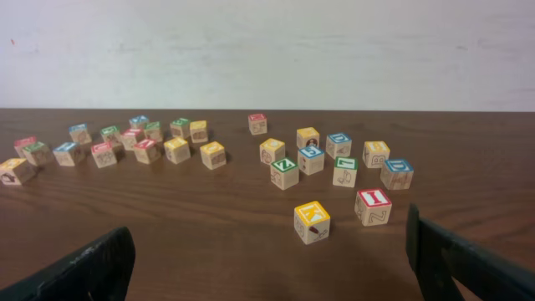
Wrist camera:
Straight-line range from the fingertips to the yellow block near (x=313, y=213): twenty-one centimetres.
To bring the tool in line with the blue-lettered block near (x=398, y=170), nudge it right.
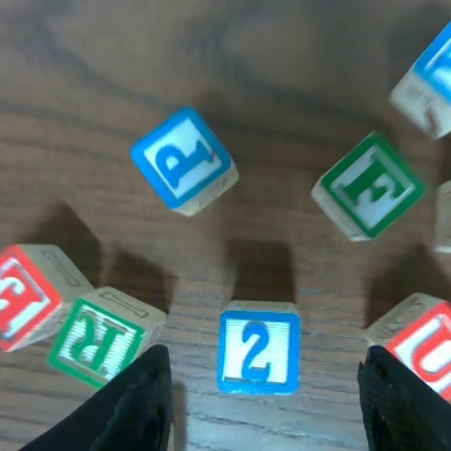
Straight-line range from the fingertips to the blue-lettered block near (x=261, y=325): five centimetres.
